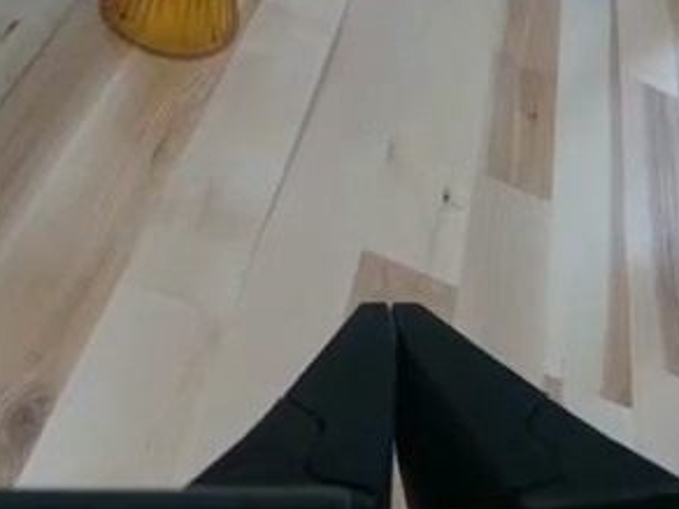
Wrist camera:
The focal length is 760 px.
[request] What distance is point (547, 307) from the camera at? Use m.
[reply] About 0.352 m.
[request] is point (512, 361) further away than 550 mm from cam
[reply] no
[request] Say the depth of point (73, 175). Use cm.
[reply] Looks like 30.4 cm.
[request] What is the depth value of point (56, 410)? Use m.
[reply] Around 0.253 m.
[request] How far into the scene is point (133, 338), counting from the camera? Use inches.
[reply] 10.9 in, roughly.
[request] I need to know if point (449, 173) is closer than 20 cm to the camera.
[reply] no
